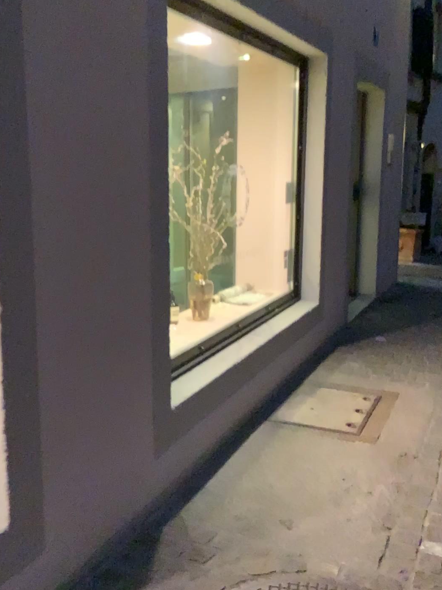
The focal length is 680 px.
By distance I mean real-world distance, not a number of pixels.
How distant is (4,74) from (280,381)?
280cm

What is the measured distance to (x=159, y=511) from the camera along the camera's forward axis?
8.54ft

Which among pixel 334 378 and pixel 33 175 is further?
pixel 334 378

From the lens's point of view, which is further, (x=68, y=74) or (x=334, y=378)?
(x=334, y=378)

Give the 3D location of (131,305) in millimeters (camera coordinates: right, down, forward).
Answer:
(-316, 36, 2366)

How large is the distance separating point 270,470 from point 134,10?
77.6 inches

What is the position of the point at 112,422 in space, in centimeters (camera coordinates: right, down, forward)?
(-37, 43, 230)

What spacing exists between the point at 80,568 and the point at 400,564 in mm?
1073

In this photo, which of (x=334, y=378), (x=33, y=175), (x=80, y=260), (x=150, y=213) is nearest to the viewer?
(x=33, y=175)

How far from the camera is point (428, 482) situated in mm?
2955

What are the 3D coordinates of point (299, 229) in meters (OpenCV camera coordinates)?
(0.55, -0.47, 4.82)

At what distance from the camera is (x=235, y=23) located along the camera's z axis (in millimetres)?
3374

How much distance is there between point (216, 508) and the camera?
2670 millimetres

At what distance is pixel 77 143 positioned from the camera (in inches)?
77.5

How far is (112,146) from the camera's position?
7.11 ft

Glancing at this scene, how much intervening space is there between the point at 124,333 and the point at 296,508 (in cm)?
101

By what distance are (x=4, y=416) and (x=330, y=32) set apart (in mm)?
3934

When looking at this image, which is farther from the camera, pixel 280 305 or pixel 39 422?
pixel 280 305

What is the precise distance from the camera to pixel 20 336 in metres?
1.83

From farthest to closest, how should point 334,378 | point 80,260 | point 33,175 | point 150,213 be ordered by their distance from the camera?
point 334,378 → point 150,213 → point 80,260 → point 33,175

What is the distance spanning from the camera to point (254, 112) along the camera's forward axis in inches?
185

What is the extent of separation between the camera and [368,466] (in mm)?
3096

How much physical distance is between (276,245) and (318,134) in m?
0.83
